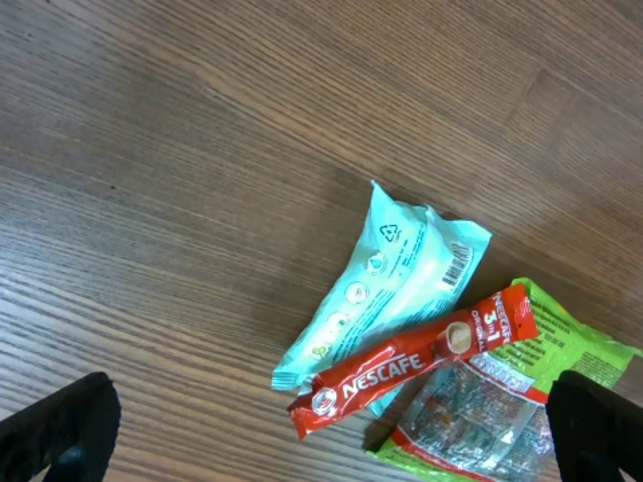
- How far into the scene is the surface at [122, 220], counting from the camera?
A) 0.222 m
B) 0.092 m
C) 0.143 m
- A) 0.222 m
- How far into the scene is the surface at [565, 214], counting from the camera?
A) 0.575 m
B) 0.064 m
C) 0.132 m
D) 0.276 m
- D) 0.276 m
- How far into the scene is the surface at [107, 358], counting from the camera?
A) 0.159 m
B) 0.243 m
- B) 0.243 m
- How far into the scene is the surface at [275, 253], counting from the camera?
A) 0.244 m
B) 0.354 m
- A) 0.244 m
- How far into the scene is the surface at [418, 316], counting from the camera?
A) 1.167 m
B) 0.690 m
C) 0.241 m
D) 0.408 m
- C) 0.241 m
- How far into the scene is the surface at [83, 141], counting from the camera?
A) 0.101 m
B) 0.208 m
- B) 0.208 m
